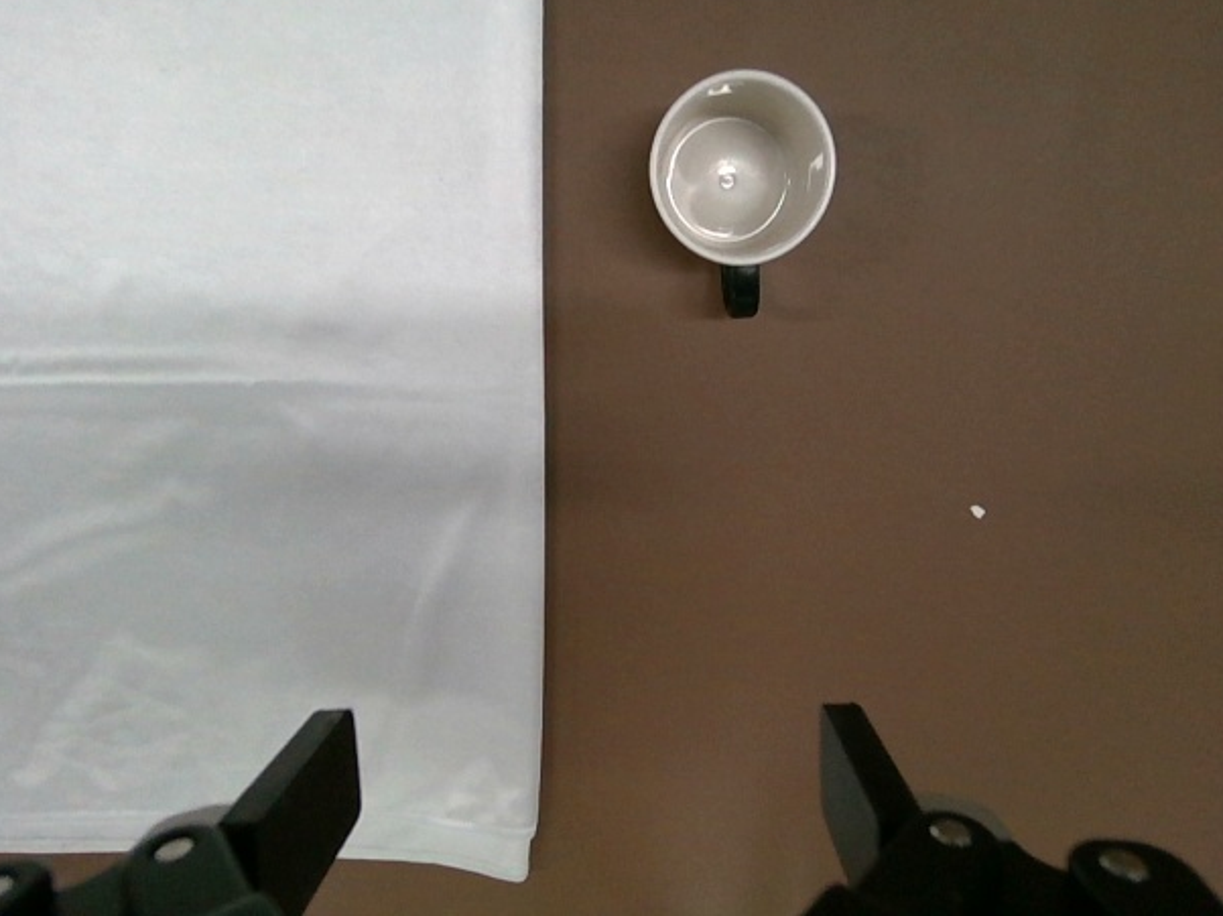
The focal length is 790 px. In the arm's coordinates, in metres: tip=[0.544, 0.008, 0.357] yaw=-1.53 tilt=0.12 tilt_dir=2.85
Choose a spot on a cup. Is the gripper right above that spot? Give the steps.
Cup: pixel (744, 153)
Spot straight below the gripper: (642, 397)
Offset right in the image ≈ 0.063 m
Offset up in the image ≈ 0.151 m
Image right, in the arm's axes = (cos(yaw), sin(yaw)) = (cos(-1.53), sin(-1.53)) = (0.041, -0.999)
Image up, in the arm's axes = (-sin(yaw), cos(yaw)) = (0.999, 0.041)
Move = offset right * image right + offset up * image up = 0.063 * (0.041, -0.999) + 0.151 * (0.999, 0.041) = (0.153, -0.057) m
Goal = tip + move = (0.544, 0.008) + (0.153, -0.057) = (0.697, -0.049) m
Length of the move = sqrt(0.153^2 + (-0.057)^2) = 0.163 m
Lined up (within 0.02 m)? 0.163 >= 0.02, so no
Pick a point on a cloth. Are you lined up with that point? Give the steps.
Cloth: pixel (265, 183)
Spot straight below the gripper: (642, 397)
Offset right in the image ≈ -0.234 m
Offset up in the image ≈ 0.137 m
Image right, in the arm's axes = (cos(yaw), sin(yaw)) = (cos(-1.53), sin(-1.53)) = (0.041, -0.999)
Image up, in the arm's axes = (-sin(yaw), cos(yaw)) = (0.999, 0.041)
Move = offset right * image right + offset up * image up = -0.234 * (0.041, -0.999) + 0.137 * (0.999, 0.041) = (0.127, 0.239) m
Goal = tip + move = (0.544, 0.008) + (0.127, 0.239) = (0.671, 0.247) m
Length of the move = sqrt(0.127^2 + 0.239^2) = 0.271 m
Lined up (within 0.02 m)? 0.271 >= 0.02, so no
